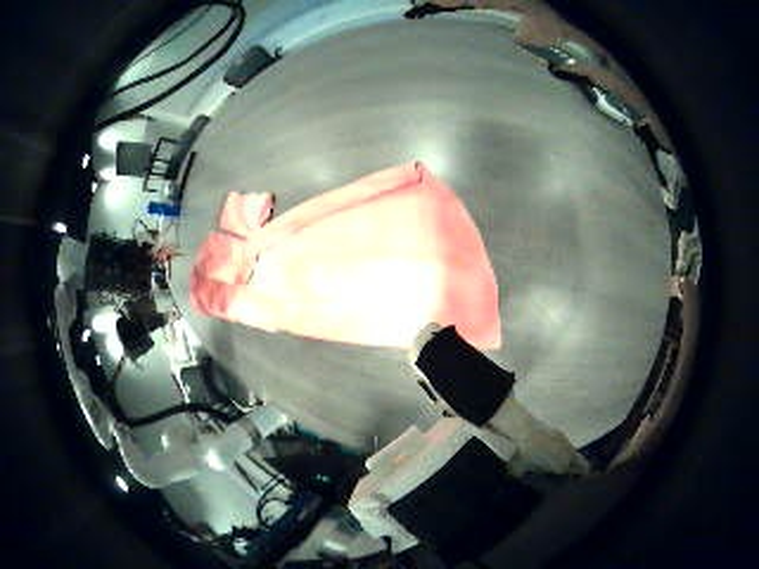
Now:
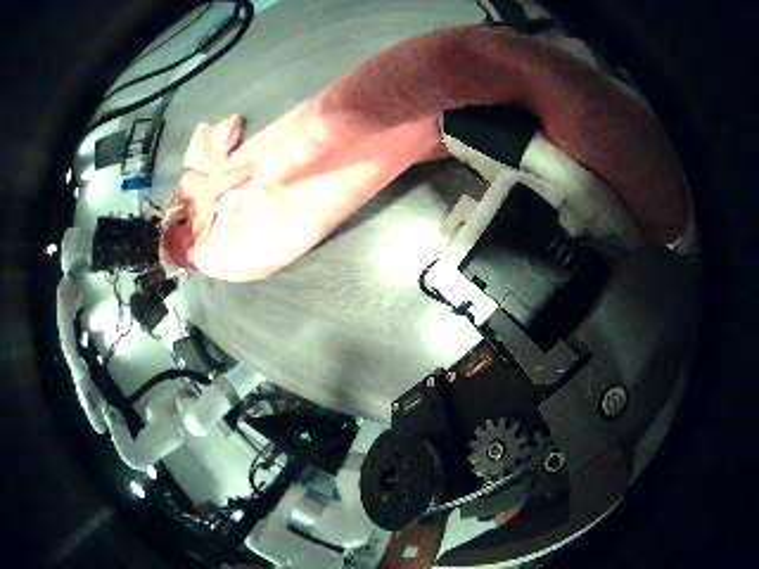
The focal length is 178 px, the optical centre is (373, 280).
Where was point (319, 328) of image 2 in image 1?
[369, 387]
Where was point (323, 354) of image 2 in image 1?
[369, 407]
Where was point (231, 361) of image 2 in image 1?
[239, 396]
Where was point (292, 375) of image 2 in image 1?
[331, 423]
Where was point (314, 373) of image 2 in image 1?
[355, 422]
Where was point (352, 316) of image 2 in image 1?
[401, 379]
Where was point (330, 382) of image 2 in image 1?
[370, 430]
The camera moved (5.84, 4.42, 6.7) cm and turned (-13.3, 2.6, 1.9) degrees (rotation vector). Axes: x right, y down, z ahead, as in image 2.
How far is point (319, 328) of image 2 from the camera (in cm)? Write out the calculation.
Match in image 1: (369, 387)
Lens distortion: too large to triangulate
Depth by eye ≈ 23.1 cm
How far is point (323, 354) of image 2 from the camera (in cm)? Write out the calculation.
Match in image 1: (369, 407)
Lens distortion: too large to triangulate
Depth by eye ≈ 24.4 cm
